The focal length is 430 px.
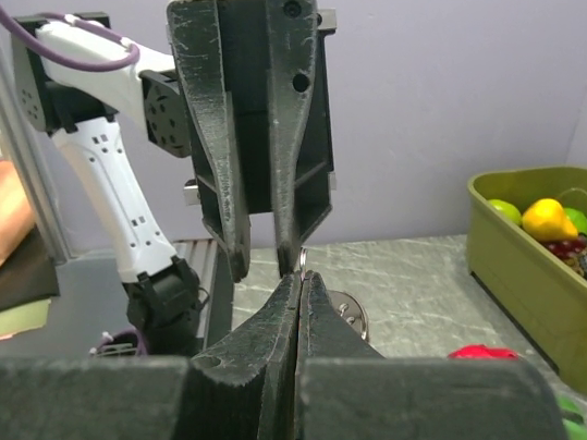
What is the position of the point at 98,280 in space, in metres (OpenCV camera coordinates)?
(-0.349, 0.109, 0.783)

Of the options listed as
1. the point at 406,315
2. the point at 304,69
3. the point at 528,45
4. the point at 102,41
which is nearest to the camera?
the point at 304,69

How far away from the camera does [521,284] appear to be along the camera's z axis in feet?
1.97

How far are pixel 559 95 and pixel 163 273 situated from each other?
779 millimetres

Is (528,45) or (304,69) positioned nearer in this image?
(304,69)

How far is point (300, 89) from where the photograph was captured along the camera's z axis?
7.22 inches

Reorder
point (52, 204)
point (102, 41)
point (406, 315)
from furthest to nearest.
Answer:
point (52, 204)
point (406, 315)
point (102, 41)

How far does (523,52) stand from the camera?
2.459 feet

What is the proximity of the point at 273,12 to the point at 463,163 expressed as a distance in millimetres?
750

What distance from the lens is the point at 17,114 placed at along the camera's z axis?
0.72m

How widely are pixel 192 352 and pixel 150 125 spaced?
1.238 ft

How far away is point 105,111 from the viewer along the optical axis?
51.2 cm

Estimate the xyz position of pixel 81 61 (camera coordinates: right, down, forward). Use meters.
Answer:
(-0.195, -0.146, 0.405)

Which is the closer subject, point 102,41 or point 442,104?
point 102,41

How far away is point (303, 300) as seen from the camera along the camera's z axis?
11.2 centimetres

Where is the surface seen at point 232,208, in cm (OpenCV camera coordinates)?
(-2.2, -0.4, 15.9)

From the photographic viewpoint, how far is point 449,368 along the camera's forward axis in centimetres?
3.2

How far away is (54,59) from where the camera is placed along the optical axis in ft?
1.38

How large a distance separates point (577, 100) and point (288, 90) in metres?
0.85

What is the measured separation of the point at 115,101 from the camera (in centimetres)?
39.0

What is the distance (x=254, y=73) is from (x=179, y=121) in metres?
0.14

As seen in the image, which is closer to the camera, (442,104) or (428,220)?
(442,104)

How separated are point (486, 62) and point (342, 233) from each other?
1.387 ft
